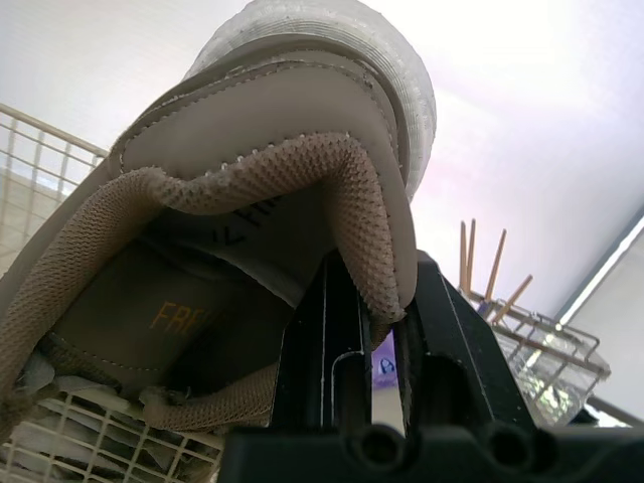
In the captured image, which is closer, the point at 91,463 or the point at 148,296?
the point at 148,296

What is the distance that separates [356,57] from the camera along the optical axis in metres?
0.090

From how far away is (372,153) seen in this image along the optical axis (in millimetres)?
62

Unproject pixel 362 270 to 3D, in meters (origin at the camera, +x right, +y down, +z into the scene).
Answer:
(0.006, 0.005, 0.064)

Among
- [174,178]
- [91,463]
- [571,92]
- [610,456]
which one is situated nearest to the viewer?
[610,456]

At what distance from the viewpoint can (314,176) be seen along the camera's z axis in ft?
0.203

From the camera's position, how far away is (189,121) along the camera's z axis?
67 millimetres

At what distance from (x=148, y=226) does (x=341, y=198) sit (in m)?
0.051

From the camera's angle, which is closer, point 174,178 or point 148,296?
point 174,178

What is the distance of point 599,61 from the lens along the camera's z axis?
1.836ft

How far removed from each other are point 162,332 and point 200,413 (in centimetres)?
2.3

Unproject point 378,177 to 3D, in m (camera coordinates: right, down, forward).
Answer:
(0.008, -0.010, 0.061)

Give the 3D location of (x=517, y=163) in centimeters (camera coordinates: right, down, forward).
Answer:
(31.1, -12.6, 62.6)

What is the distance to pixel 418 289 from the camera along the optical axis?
2.77 inches

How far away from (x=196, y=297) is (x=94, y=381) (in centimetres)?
3.4

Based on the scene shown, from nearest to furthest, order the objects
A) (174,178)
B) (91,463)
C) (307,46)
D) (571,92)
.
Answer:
(174,178) → (307,46) → (91,463) → (571,92)

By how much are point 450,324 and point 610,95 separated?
0.699 metres

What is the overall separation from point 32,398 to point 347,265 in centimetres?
8.7

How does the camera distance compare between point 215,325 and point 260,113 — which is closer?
point 260,113

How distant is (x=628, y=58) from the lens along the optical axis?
558mm

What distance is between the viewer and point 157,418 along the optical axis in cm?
10.3

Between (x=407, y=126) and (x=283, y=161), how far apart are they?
0.056m

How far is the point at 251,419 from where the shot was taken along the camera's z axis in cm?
10.0
